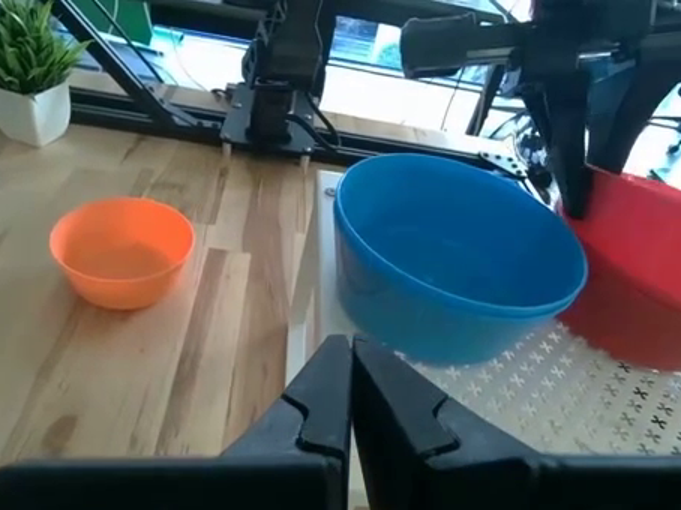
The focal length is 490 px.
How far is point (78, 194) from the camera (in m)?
0.53
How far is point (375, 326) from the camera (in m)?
0.21
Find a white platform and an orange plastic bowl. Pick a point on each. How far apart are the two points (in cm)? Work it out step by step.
White platform: at (579, 404), depth ~ 22.0 cm
Orange plastic bowl: at (123, 239), depth ~ 46.0 cm
Difference across the image ~ 31.1 cm
Depth difference = 46.0 - 22.0 = 24.0 cm
Straight-line distance = sqrt(difference across the image**2 + depth difference**2) = sqrt(31.1**2 + 24.0**2) = 39.3 cm
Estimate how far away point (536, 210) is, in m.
0.25
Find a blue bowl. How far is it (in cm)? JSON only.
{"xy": [464, 269], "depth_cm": 26.3}
